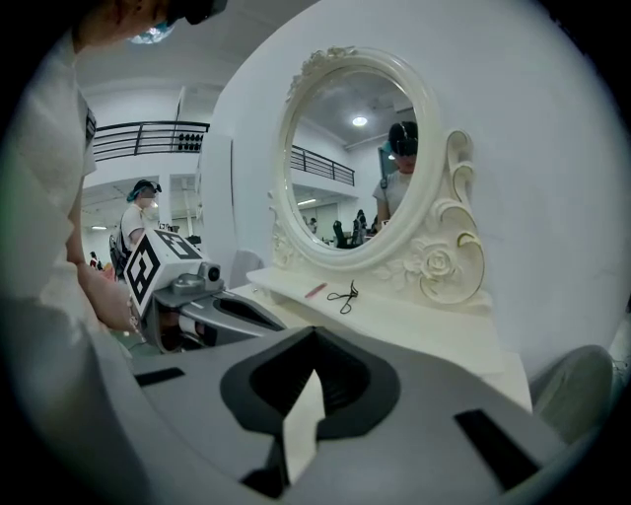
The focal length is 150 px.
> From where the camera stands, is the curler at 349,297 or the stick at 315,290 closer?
The curler is the nearer one.
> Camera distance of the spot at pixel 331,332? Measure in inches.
Maybe 3.8 in.
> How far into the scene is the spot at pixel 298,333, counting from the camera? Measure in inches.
Maybe 3.8 in.
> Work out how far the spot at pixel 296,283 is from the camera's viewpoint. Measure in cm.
43.7 cm.
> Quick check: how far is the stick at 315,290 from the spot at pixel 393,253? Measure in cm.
About 21.0 cm apart.
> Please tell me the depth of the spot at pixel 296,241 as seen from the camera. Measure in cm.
Depth: 48.5 cm.
